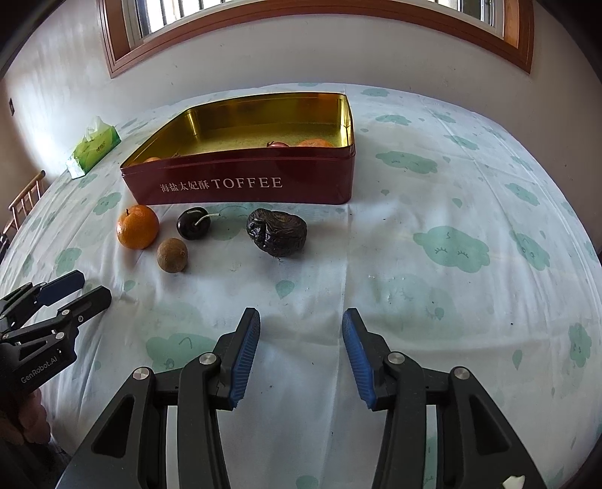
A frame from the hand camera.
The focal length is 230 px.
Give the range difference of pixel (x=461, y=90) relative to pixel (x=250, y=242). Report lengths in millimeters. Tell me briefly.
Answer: Roughly 265mm.
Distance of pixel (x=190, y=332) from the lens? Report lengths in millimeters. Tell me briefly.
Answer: Approximately 126mm.
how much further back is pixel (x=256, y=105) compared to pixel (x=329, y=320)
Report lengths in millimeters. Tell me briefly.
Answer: Around 146mm, I think.
